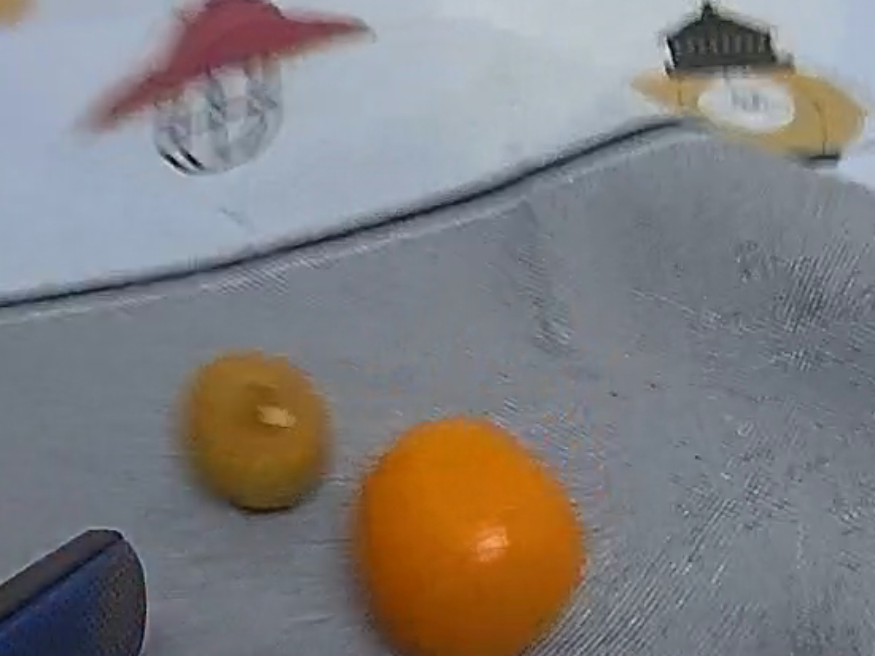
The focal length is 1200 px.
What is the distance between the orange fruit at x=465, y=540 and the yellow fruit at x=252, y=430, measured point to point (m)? 0.048 m.
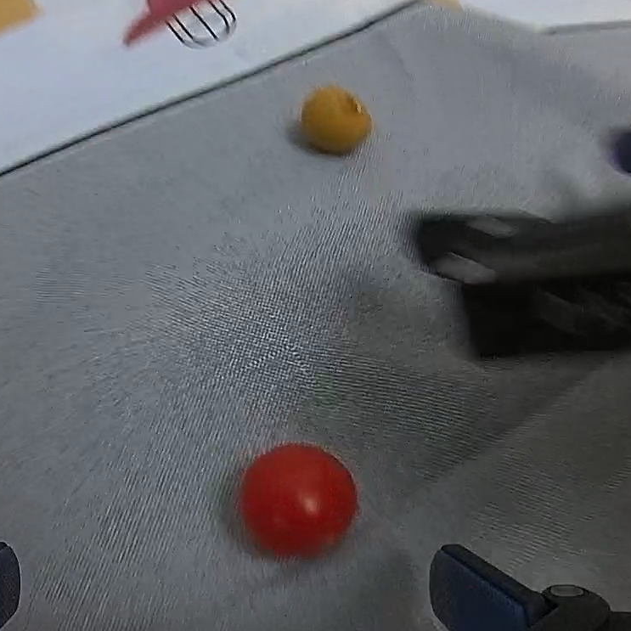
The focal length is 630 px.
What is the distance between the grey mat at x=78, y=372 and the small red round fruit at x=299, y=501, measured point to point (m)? 0.086 m.
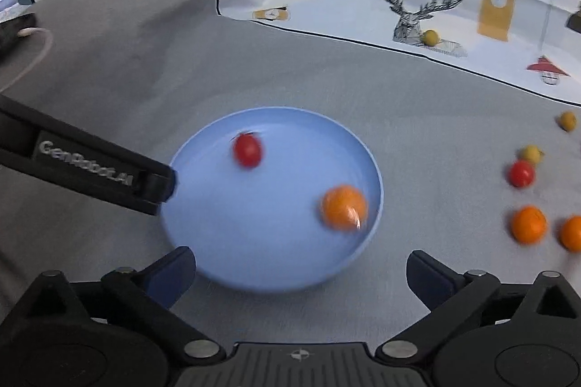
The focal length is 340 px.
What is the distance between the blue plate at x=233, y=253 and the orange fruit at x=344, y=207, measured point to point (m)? 0.098 m.
